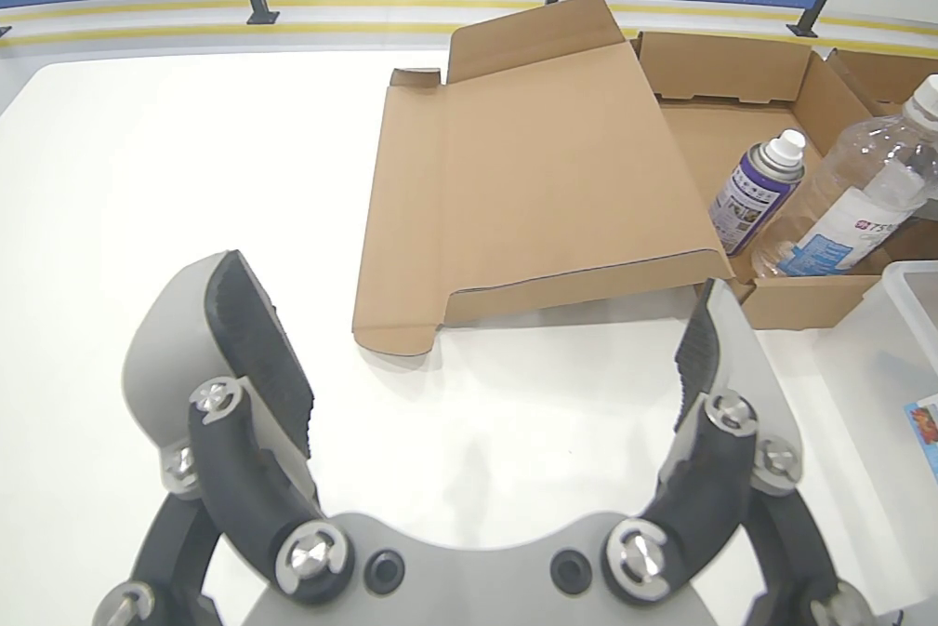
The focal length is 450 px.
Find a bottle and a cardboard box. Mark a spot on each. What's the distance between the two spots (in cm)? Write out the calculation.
Bottle: pixel (884, 165), depth ≈ 27.0 cm
Cardboard box: pixel (534, 181), depth ≈ 38.2 cm
Offset across the image ≈ 21.1 cm
Depth offset = 38.2 − 27.0 = 11.2 cm
Total distance = √(offset across the image² + depth offset²) = √(21.1² + 11.2²) = 23.9 cm
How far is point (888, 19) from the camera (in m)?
2.308
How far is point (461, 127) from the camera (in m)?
0.451
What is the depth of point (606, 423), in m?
0.299
